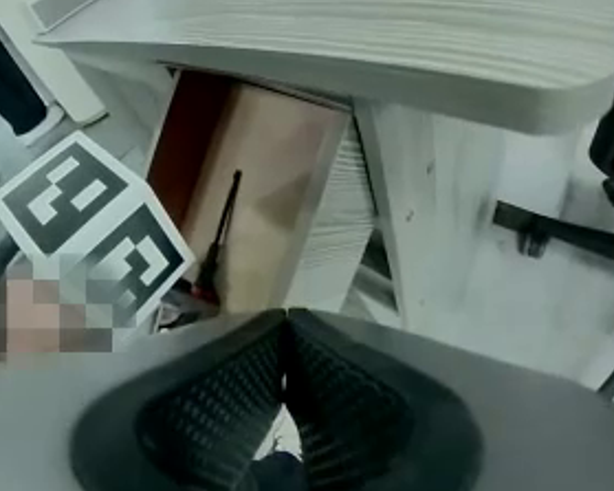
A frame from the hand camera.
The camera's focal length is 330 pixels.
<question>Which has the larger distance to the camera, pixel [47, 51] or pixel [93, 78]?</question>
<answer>Pixel [47, 51]</answer>
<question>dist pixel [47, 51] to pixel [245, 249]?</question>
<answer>Roughly 127.8 centimeters</answer>
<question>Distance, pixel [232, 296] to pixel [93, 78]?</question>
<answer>Roughly 73.3 centimeters</answer>
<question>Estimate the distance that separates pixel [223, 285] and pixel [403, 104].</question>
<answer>Roughly 26.4 centimeters</answer>
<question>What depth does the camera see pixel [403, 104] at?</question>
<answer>Roughly 6.4 centimeters</answer>
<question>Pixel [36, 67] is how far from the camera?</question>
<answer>Roughly 91.5 centimeters</answer>
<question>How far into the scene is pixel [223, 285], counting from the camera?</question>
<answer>Roughly 30.1 centimeters</answer>
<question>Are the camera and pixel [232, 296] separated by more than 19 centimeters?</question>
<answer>Yes</answer>
